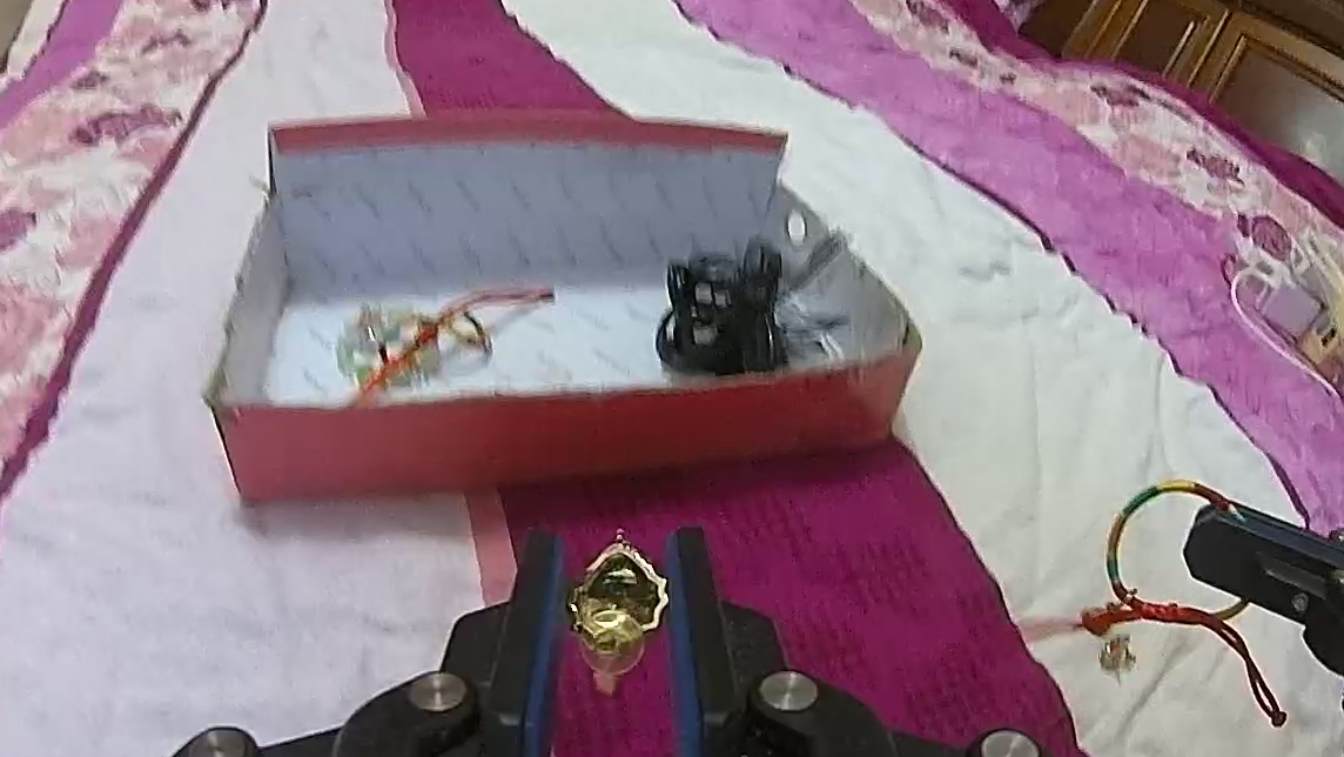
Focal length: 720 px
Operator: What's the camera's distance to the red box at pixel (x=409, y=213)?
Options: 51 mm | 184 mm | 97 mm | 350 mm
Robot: 350 mm
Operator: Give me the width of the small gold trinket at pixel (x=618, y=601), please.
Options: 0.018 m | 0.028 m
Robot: 0.018 m
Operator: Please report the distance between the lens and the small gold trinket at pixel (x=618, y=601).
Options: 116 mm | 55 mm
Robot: 116 mm
